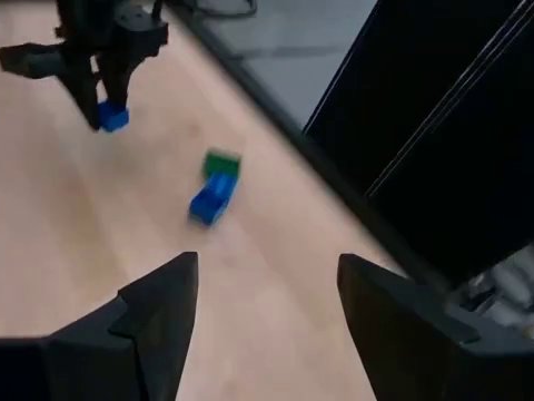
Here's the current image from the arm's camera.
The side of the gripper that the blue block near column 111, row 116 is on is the left.
